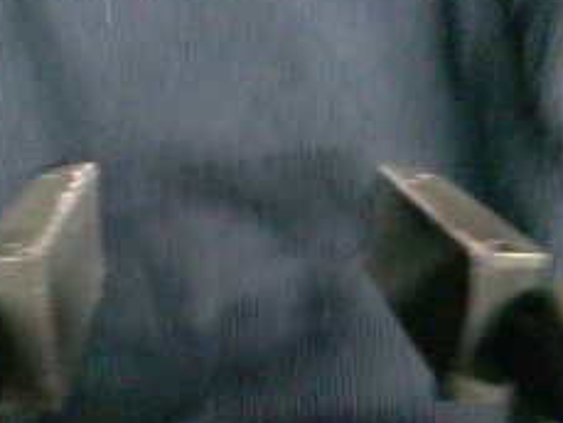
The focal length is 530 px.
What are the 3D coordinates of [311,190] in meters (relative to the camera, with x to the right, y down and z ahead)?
(0.007, -0.005, 0.143)

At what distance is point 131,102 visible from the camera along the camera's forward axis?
129mm

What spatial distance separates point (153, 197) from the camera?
0.134 metres

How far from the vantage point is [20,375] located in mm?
73

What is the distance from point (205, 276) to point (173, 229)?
0.015 m

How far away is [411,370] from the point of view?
0.154 metres

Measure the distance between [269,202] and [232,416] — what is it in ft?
0.201

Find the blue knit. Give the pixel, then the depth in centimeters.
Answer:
(242, 65), 13.8 centimeters

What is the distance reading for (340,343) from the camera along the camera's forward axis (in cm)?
14.9

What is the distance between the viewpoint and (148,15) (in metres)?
0.130

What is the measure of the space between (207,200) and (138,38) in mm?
44

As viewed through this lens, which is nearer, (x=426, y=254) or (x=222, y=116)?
(x=426, y=254)

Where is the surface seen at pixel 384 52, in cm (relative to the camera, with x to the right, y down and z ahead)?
(2.6, -4.1, 14.7)

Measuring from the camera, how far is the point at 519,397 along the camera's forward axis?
8.0cm

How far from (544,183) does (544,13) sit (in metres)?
0.044

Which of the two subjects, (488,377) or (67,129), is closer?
(488,377)

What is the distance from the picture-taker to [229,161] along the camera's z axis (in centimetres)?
13.5
